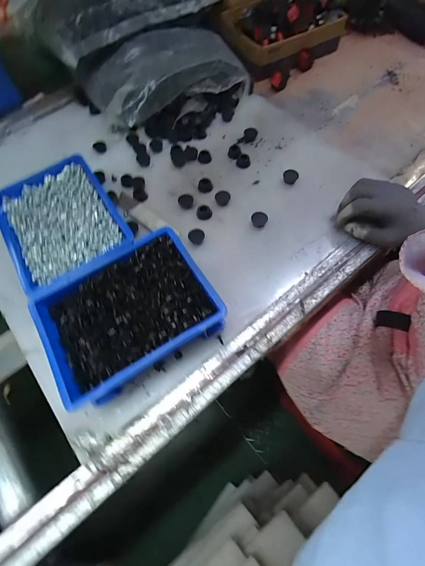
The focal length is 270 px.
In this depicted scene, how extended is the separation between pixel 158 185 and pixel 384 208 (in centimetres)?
33.5

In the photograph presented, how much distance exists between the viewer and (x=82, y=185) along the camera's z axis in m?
0.40

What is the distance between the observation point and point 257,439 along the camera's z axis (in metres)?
0.93

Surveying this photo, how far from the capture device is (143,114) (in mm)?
459

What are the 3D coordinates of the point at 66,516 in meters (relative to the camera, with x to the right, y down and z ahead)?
(-0.153, 0.245, 0.285)

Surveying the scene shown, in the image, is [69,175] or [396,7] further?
[396,7]

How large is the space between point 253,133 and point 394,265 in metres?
0.35

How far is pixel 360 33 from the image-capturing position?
633mm

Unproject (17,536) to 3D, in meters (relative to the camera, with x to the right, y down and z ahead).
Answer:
(-0.200, 0.261, 0.279)

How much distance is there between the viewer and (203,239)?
0.41 metres

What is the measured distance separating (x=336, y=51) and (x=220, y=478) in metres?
1.30

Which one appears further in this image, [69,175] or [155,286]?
[69,175]

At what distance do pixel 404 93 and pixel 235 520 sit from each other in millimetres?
955

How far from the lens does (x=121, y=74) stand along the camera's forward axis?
449 mm

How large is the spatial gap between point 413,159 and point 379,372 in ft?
1.20

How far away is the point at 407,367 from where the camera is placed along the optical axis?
0.38 m

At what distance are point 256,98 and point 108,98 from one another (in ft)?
0.91

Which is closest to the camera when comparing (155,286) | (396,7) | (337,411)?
(155,286)

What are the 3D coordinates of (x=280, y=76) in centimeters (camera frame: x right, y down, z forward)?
(13.4, -40.5, 53.3)

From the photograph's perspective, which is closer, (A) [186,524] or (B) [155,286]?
(B) [155,286]

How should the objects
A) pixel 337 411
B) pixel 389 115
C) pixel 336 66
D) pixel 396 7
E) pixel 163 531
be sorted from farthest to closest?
pixel 163 531 > pixel 396 7 > pixel 336 66 > pixel 389 115 > pixel 337 411

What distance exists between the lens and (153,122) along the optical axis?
1.572 ft

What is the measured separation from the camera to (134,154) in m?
0.48
